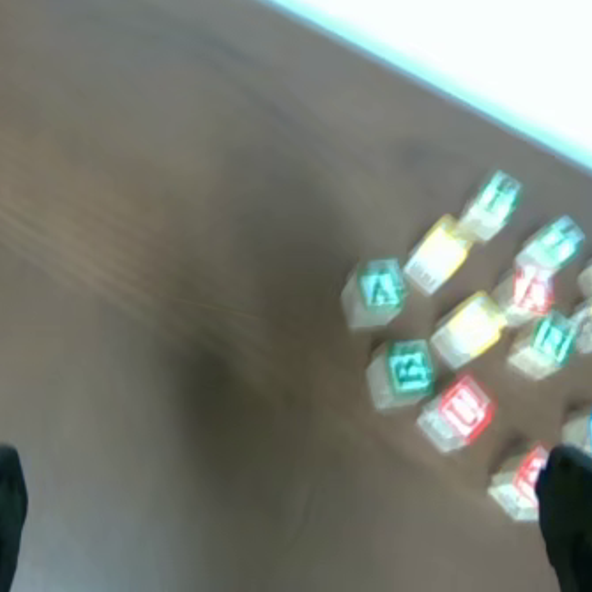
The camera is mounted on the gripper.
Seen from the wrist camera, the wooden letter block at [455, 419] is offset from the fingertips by 11.5 centimeters right.
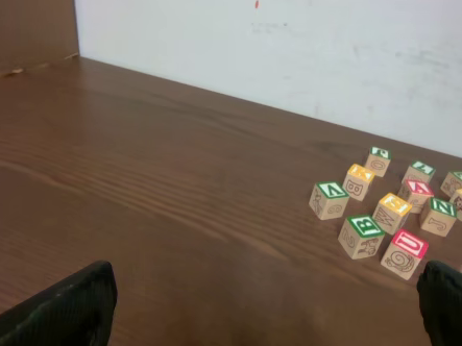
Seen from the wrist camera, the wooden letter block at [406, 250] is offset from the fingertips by 13.4 centimeters right.
